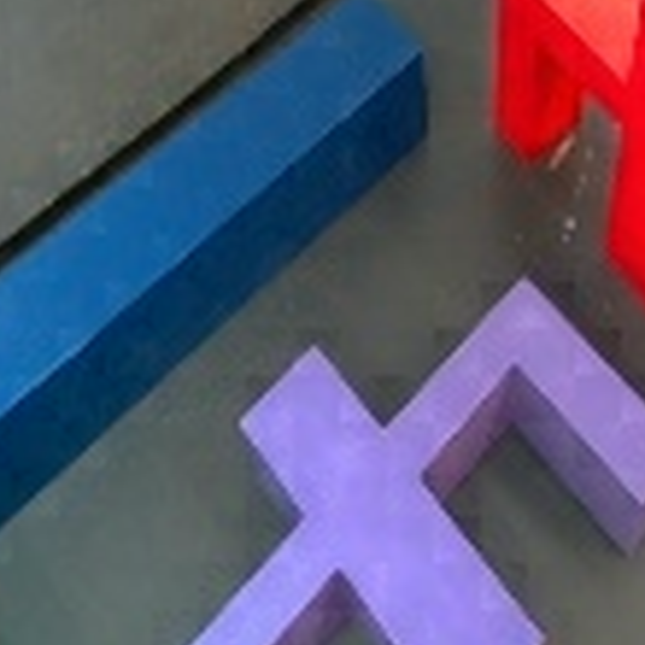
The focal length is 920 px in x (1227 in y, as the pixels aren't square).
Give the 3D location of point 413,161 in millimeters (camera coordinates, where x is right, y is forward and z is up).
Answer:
(37, 364, 48)

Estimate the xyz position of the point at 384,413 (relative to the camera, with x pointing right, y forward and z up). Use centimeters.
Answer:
(2.2, 31.9, -2.3)

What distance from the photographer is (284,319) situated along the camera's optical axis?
1.117 ft

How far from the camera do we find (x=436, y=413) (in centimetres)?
28.2

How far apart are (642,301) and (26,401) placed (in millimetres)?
208

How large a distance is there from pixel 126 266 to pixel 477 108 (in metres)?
0.15

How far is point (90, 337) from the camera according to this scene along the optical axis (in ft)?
0.99

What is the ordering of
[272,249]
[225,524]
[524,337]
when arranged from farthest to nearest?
[272,249], [225,524], [524,337]

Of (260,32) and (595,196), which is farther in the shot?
(260,32)

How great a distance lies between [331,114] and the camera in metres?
0.33

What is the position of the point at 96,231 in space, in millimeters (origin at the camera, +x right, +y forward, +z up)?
(-74, 320, 23)

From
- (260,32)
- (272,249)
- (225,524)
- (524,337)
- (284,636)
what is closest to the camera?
(284,636)

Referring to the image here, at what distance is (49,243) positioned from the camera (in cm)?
32.0

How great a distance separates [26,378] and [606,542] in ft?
0.61

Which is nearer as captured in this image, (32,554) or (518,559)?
(518,559)

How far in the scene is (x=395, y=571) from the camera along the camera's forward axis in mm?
263

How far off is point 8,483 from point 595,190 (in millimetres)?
221

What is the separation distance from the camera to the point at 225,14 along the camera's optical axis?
38.6cm

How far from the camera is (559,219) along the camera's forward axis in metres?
0.34

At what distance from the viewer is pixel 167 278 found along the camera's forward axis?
1.021 feet

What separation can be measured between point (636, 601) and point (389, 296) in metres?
0.12

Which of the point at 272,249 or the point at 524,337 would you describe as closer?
the point at 524,337

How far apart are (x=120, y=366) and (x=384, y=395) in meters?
0.09
